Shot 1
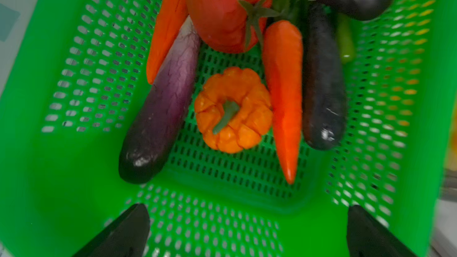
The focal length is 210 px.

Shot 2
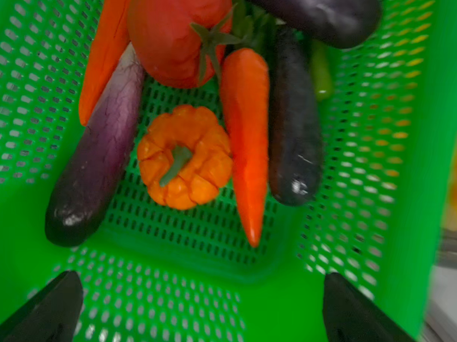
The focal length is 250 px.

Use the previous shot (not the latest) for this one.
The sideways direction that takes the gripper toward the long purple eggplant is left.
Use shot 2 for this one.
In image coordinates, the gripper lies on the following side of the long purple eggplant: right.
